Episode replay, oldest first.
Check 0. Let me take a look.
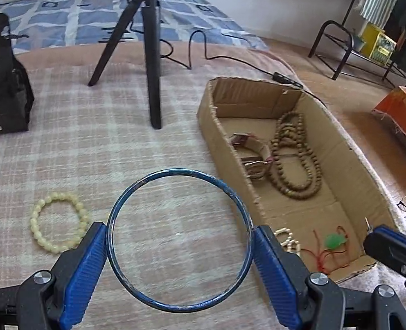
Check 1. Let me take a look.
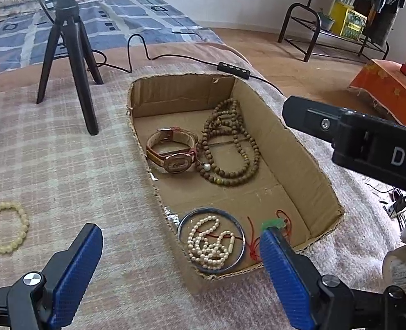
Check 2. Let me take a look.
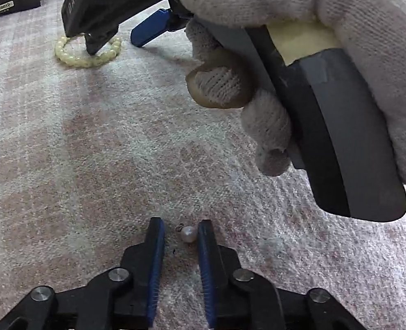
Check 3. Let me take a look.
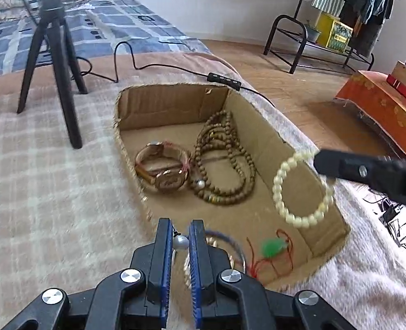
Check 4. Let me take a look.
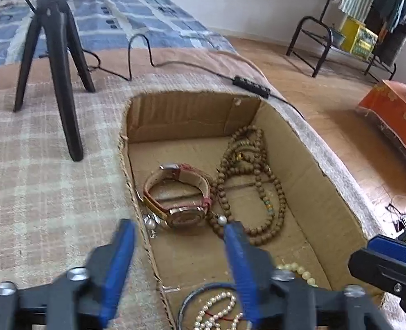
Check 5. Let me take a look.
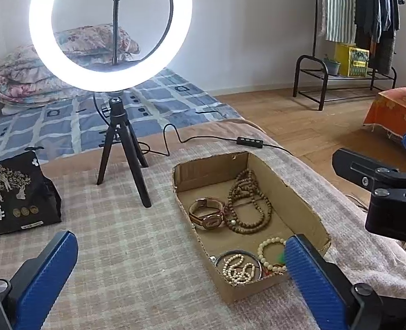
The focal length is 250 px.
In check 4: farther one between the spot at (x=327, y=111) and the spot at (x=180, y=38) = spot at (x=327, y=111)
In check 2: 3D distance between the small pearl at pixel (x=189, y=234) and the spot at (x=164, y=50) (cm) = 15.2
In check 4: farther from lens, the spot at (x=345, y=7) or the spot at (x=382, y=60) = spot at (x=382, y=60)
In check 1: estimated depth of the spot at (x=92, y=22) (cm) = 66.3
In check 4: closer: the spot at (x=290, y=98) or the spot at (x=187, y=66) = spot at (x=187, y=66)
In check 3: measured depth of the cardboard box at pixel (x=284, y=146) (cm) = 28.4
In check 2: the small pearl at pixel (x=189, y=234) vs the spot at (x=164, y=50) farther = spot at (x=164, y=50)
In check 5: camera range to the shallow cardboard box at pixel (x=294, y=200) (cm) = 39.4
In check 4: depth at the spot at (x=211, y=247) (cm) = 21.2
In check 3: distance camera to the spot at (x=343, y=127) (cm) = 129.8
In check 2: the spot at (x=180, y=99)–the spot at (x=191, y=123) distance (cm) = 2.1
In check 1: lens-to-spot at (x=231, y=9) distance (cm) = 166.2
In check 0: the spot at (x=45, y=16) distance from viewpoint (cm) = 52.9
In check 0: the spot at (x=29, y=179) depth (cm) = 21.7
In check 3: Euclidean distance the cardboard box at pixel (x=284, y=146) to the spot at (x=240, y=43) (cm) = 192.7
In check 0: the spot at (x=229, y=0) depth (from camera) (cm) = 146.9
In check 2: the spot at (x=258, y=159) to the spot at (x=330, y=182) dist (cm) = 3.7
